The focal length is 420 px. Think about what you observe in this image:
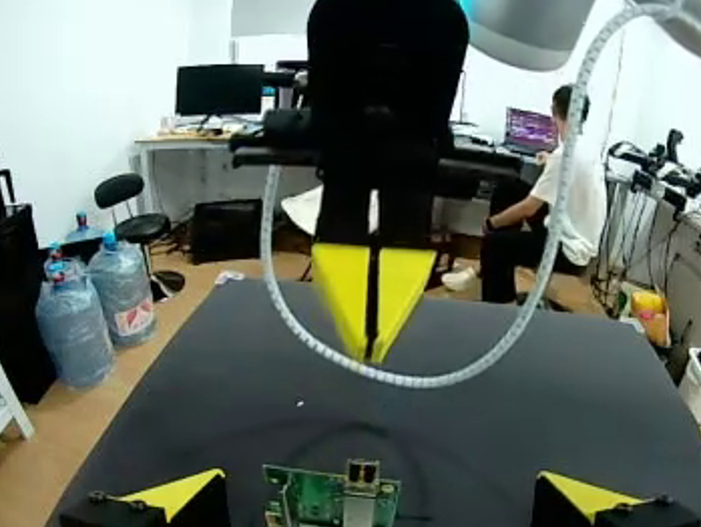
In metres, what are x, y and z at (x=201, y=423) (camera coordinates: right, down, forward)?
(-0.151, 0.155, 0.383)

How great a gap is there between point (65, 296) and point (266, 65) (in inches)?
90.24

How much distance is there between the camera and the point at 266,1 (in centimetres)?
266.2

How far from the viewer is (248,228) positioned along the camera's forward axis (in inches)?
104.13

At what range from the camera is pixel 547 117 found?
7.846ft

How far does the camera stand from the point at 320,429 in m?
0.386

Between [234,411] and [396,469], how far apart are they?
0.175 metres

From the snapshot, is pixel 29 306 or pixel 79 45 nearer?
pixel 29 306

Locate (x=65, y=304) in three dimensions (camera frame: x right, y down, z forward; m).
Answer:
(-1.045, 0.110, 1.287)

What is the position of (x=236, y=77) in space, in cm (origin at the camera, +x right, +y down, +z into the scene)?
(-78.6, -128.7, 263.0)

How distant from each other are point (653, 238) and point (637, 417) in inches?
77.61

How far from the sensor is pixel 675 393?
42.5 centimetres

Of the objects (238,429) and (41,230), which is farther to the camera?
(41,230)

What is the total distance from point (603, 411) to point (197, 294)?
2068 mm

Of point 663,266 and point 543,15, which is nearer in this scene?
point 543,15

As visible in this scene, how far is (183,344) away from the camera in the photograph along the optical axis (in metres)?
0.496

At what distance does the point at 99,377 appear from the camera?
1432 mm

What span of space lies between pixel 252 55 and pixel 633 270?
2982 millimetres

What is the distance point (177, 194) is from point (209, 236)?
663 millimetres

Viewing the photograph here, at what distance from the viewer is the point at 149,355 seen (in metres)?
1.646

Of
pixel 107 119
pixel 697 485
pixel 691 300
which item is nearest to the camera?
pixel 697 485

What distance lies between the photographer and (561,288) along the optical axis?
7.761ft

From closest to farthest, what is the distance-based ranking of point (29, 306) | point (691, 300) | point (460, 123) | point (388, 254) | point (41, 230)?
point (388, 254) → point (29, 306) → point (691, 300) → point (41, 230) → point (460, 123)
